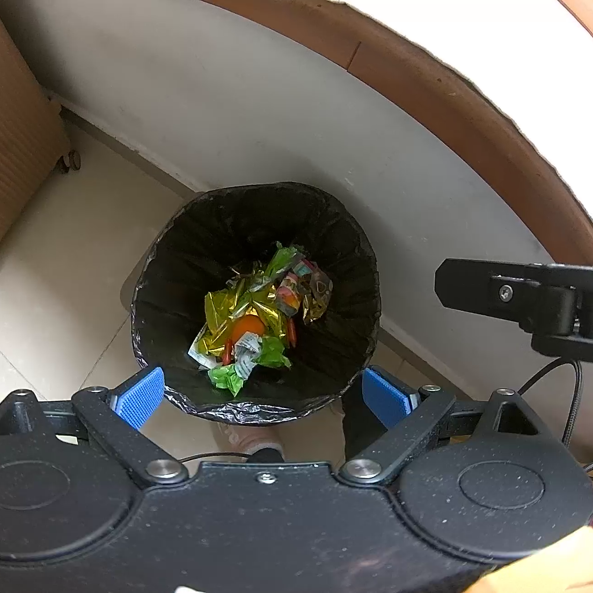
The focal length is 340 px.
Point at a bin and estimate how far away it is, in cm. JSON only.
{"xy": [195, 256], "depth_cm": 43.6}
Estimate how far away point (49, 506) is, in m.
0.041
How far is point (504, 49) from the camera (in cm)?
15.9
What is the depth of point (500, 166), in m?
0.191
